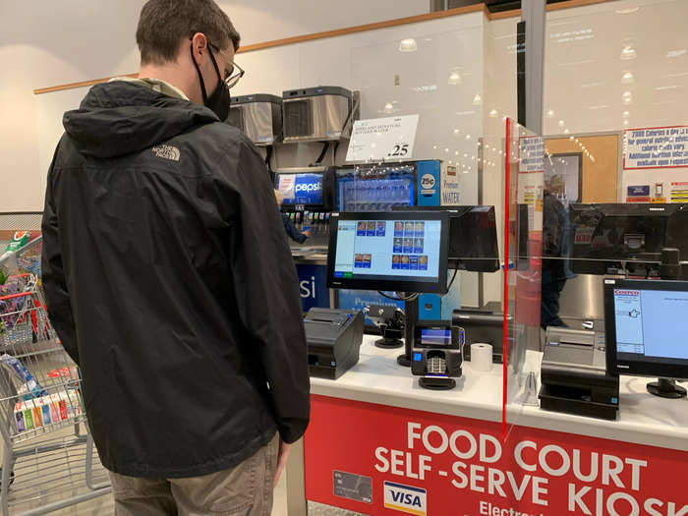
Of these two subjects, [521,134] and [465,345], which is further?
[465,345]

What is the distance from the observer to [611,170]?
3.46 meters

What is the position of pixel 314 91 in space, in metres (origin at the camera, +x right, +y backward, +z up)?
(-0.30, -5.29, 1.69)

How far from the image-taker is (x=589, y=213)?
7.80 feet

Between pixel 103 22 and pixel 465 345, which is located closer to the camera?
pixel 465 345

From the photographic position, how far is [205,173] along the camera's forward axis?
1080mm

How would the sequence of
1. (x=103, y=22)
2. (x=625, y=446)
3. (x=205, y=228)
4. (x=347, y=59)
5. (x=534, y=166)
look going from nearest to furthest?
(x=205, y=228) → (x=625, y=446) → (x=534, y=166) → (x=347, y=59) → (x=103, y=22)

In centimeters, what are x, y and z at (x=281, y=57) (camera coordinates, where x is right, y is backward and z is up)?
(-71, -593, 229)

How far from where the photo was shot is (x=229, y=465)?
112 cm

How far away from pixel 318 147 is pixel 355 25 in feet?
4.74

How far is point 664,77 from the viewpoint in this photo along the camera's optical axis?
11.5 feet

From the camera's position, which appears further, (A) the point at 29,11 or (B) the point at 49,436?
(A) the point at 29,11

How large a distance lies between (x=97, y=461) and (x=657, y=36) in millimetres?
4473

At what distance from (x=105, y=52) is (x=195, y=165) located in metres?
7.52

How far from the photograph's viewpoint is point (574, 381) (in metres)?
1.68

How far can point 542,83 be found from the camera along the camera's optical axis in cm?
237

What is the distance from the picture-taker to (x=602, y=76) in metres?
3.83

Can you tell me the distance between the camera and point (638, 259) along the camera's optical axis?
217 centimetres

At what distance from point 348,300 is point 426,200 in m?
1.14

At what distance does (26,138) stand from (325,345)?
7628 millimetres

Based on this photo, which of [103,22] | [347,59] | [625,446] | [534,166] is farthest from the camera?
[103,22]

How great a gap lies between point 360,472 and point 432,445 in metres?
0.34

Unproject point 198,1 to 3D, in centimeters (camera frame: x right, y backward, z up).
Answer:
(-35, -124, 61)
